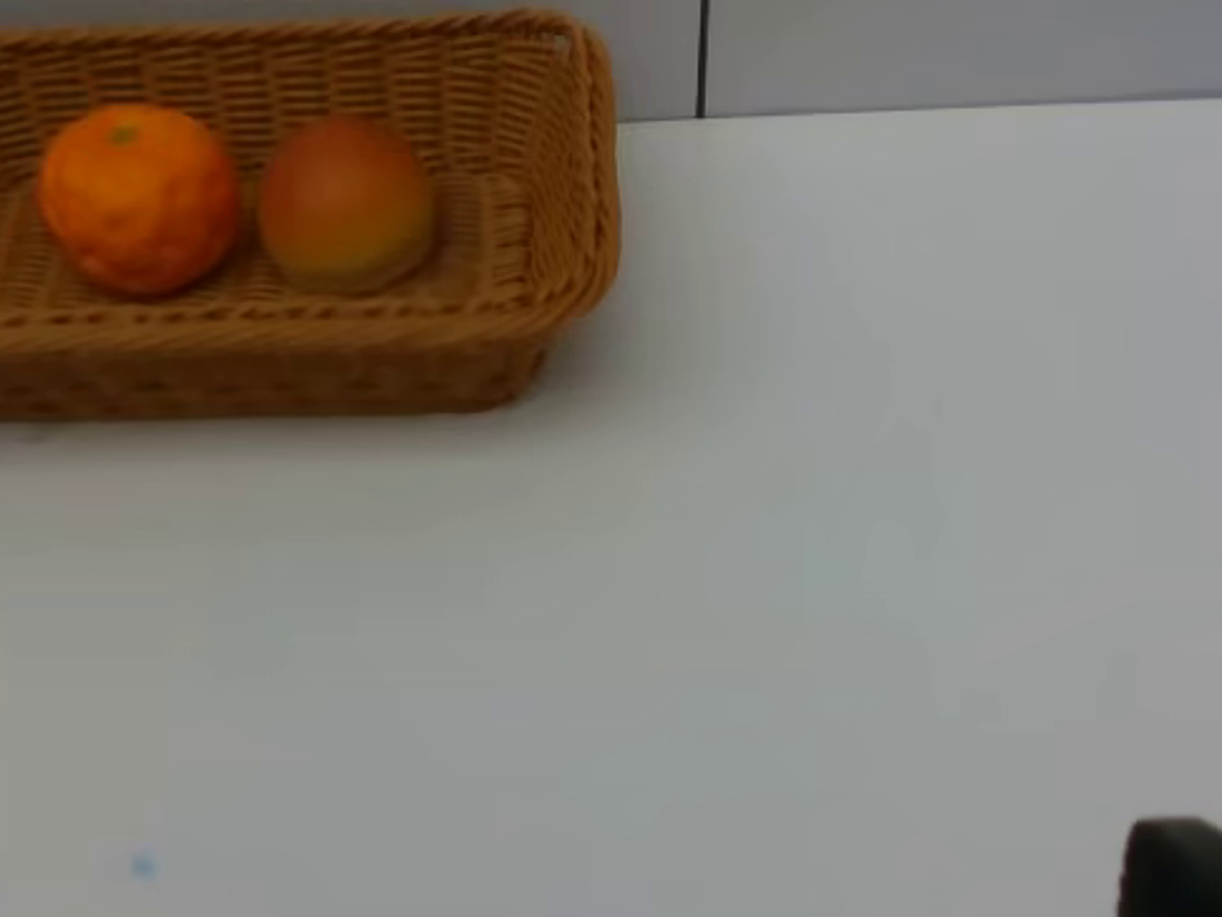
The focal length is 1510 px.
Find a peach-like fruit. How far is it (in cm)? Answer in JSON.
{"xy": [351, 202], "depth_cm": 56.4}
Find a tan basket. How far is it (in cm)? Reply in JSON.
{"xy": [187, 376], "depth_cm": 53.4}
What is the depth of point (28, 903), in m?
0.43
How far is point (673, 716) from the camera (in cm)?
46.3
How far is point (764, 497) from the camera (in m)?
0.52
